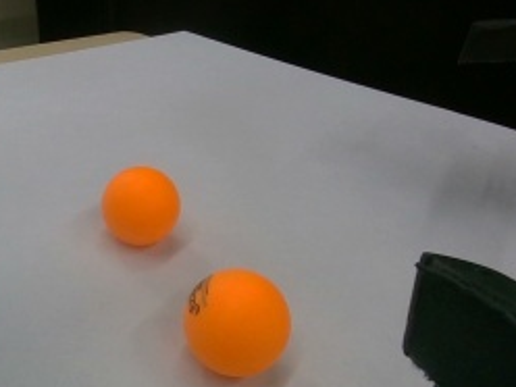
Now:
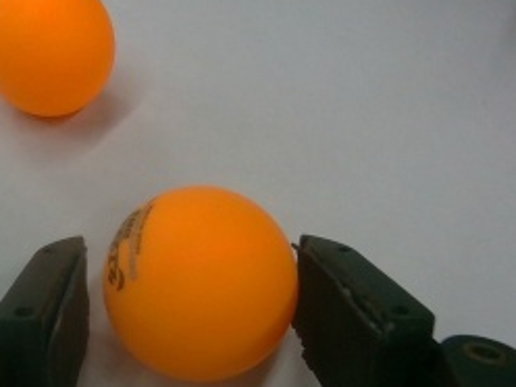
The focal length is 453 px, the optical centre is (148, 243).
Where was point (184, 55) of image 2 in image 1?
[217, 217]
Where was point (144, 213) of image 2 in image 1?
[208, 278]
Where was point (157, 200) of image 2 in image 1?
[214, 273]
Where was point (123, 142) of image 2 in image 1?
[183, 261]
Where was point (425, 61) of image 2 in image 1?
[383, 225]
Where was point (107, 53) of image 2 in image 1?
[177, 209]
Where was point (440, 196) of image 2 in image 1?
[390, 300]
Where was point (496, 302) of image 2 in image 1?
hidden
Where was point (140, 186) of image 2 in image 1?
[195, 285]
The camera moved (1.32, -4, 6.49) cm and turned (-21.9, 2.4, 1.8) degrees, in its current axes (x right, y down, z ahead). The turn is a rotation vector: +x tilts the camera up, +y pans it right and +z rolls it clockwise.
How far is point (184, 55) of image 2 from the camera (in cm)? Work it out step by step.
Same point in image 1: (217, 217)
Lens distortion: small
Without the rotation = (217, 217) rotated by (21.9, -2.4, -1.8) degrees = (200, 29)
Shift in y = 29 - 55 = -26 px
Pixels from centre = 29 - 243 = -214 px
Depth = (focal length × move down - pixels from centre × move ahead) / shift = (453 × (-4) - (-214) × 6.49) / (-26) = (-1812 - (-1388.86)) / (-26) = -423.14 / (-26) = 16.3 cm
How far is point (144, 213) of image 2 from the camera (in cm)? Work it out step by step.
Same point in image 1: (208, 278)
Lens distortion: small
Without the rotation = (208, 278) rotated by (21.9, -2.4, -1.8) degrees = (189, 99)
Shift in y = 99 - 213 = -114 px
Pixels from centre = 99 - 243 = -144 px
Depth = (focal length × move down - pixels from centre × move ahead) / shift = (453 × (-4) - (-144) × 6.49) / (-114) = (-1812 - (-934.56)) / (-114) = -877.44 / (-114) = 7.7 cm
